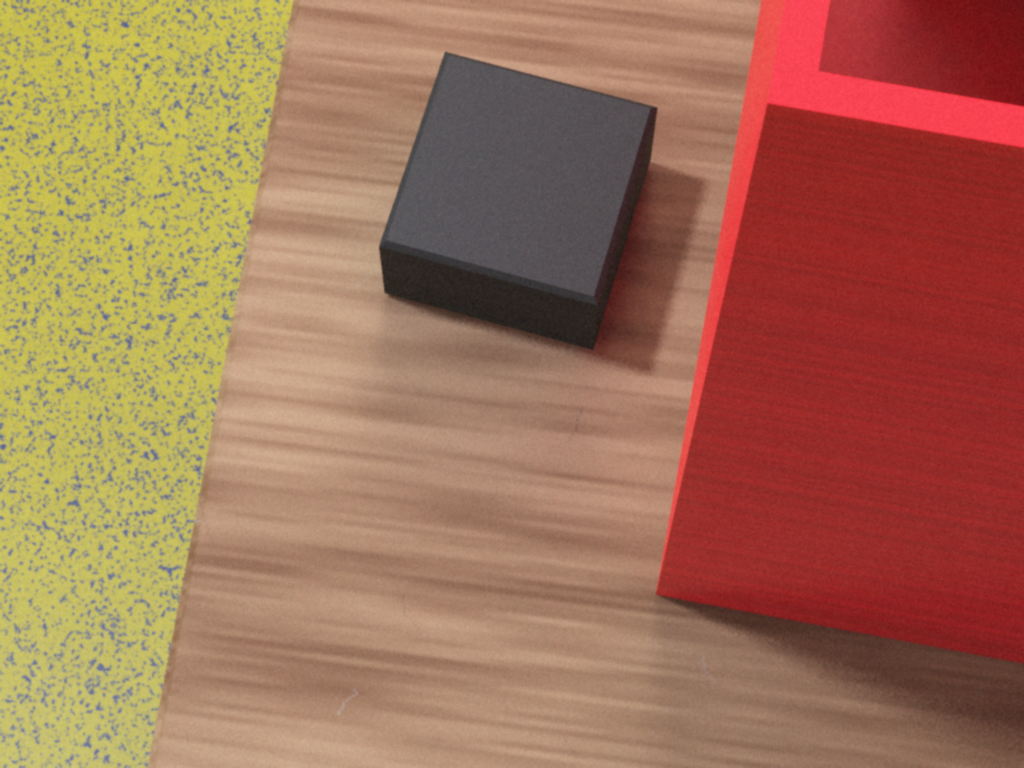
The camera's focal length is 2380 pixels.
the block seen at 517,200 distance from lens (centimeters):
48.6
real distance the block seen at 517,200 to the surface at 906,545 (centimeters):
11.4
depth reading for the surface at 874,355 (centimeters):
34.5
viewer distance to the surface at 530,167 (centimeters):
48.8
camera range to the surface at 420,711 (centimeters):
47.7
